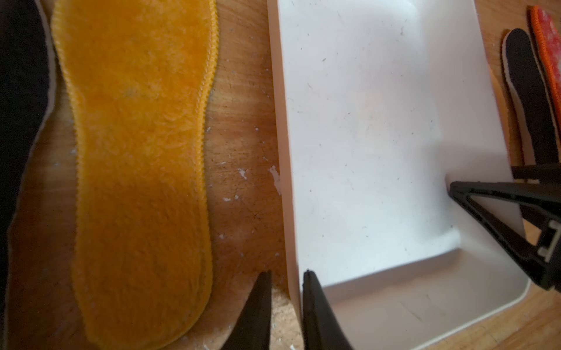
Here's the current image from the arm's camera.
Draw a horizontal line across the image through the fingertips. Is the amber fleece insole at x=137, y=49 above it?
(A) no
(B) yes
B

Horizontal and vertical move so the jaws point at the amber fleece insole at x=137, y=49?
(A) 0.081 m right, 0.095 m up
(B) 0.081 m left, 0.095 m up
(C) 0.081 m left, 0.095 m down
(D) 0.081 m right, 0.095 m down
B

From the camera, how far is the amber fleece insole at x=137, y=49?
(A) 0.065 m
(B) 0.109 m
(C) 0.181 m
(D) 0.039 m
B

